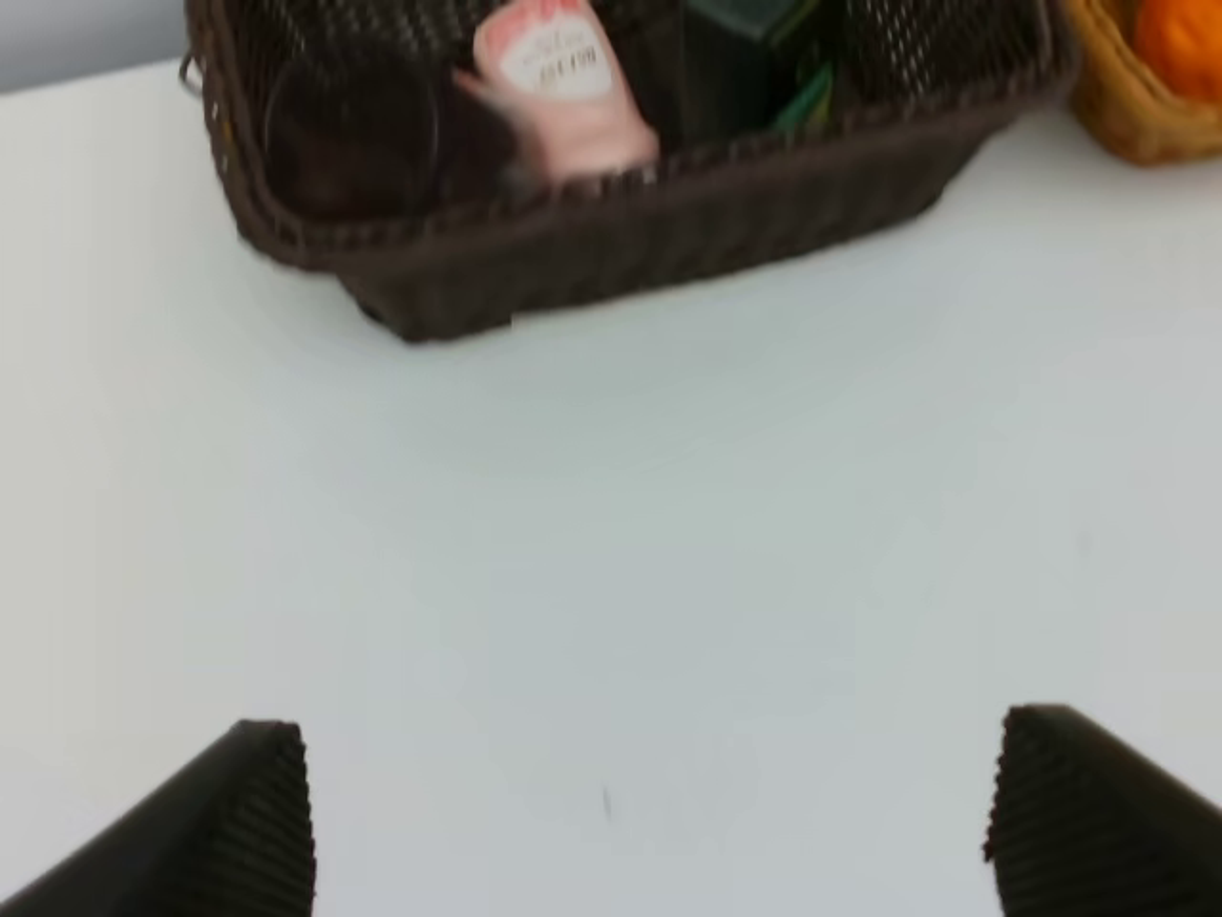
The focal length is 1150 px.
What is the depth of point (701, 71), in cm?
46.1
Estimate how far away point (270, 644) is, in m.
0.425
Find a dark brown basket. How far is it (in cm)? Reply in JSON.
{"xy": [940, 71], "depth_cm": 46.9}
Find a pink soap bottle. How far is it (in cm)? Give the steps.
Position in the image: (545, 56)
Endpoints: (520, 111), (617, 62)
Size in pixels = √((617 - 520)² + (111 - 62)²) = 109 px
Physical size ≈ 4.7 cm
Depth = focal length · physical size / size in pixels = 1150 · 4.7 / 109 = 49.6 cm
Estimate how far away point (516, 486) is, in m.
0.451
